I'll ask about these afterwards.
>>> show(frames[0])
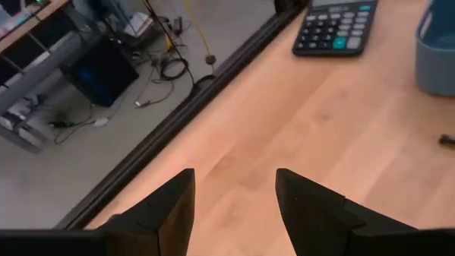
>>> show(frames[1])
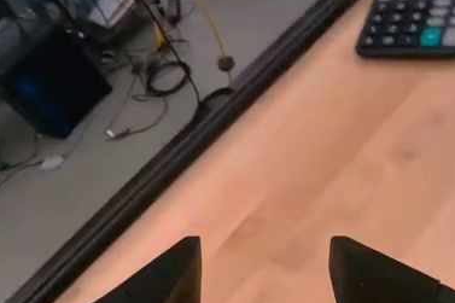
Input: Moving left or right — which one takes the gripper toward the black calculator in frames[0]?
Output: right
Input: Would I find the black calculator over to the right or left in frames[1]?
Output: right
